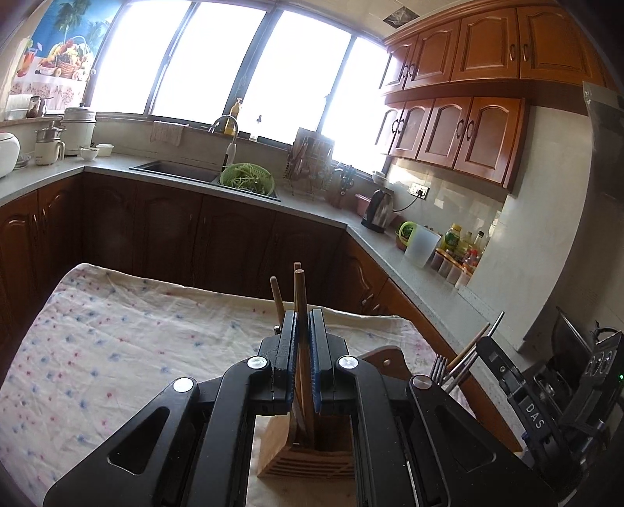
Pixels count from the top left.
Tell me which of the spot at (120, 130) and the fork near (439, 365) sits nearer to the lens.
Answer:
the fork near (439, 365)
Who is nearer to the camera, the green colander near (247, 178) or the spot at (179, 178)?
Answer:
the spot at (179, 178)
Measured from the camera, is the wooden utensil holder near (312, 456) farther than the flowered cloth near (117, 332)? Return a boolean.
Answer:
false
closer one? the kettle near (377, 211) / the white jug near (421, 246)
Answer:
the white jug
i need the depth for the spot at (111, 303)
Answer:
31.3 cm
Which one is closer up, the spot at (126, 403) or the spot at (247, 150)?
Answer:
the spot at (126, 403)
